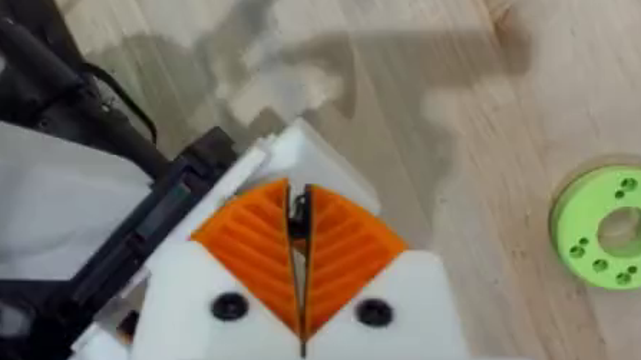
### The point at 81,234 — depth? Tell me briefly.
About 19.9 cm from the camera.

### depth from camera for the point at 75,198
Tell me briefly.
Roughly 18.3 cm.

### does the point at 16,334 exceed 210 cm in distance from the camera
No.

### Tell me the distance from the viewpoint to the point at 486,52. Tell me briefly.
Somewhere near 37.4 cm.

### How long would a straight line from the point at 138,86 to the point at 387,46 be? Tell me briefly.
About 19.1 cm.

